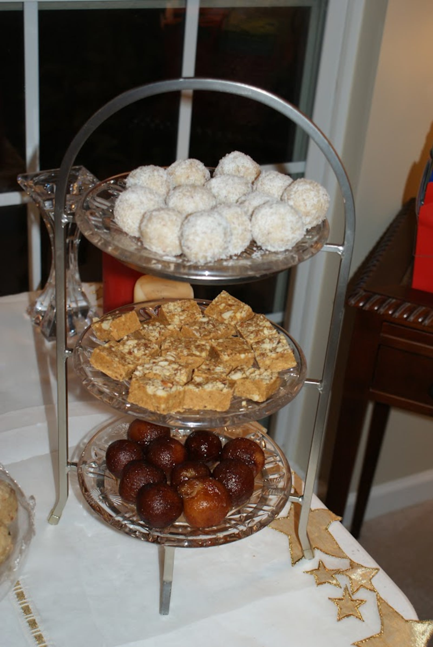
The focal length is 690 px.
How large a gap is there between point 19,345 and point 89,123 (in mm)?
757

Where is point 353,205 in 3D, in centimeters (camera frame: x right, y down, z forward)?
(16, -14, 79)

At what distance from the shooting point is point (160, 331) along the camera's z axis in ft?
3.16

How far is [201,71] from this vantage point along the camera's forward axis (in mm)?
1764

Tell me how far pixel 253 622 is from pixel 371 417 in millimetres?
1281

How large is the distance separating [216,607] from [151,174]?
56 cm

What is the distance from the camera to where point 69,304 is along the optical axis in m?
1.44

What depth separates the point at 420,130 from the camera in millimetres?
1809

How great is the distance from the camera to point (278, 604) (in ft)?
2.96

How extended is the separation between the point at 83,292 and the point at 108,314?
47 cm

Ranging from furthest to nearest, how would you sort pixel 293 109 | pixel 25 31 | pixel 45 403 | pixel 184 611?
pixel 25 31
pixel 45 403
pixel 184 611
pixel 293 109

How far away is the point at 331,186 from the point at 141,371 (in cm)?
119

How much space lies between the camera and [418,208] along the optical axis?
1457 millimetres

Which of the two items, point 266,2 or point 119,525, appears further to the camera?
point 266,2

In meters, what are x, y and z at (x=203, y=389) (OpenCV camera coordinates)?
(-0.02, 0.08, 0.82)

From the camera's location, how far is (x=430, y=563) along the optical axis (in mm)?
2139

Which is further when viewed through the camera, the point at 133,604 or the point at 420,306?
the point at 420,306

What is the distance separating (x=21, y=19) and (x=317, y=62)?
81 centimetres

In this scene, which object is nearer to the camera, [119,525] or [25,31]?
[119,525]

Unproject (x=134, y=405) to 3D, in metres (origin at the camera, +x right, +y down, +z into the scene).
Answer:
(-0.10, 0.10, 0.83)

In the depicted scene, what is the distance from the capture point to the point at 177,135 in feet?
5.97

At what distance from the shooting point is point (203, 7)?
5.53 ft

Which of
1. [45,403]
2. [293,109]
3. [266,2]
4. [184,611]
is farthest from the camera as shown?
[266,2]
